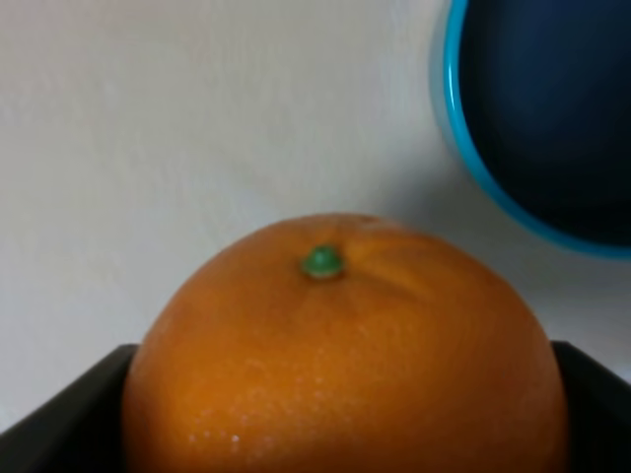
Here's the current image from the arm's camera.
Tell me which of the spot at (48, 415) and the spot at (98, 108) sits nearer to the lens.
spot at (48, 415)

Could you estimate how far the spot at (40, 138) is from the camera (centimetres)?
23.6

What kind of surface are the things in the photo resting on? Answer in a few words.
A pale, smooth surface

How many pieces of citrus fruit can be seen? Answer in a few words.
Just one fruit

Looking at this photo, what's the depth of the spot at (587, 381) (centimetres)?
9.0

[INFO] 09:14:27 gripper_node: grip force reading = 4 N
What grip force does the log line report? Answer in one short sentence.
The log reports a grip force of 4 N.

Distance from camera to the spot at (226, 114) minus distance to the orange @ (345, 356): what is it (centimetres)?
15.2

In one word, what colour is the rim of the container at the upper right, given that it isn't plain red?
Blue

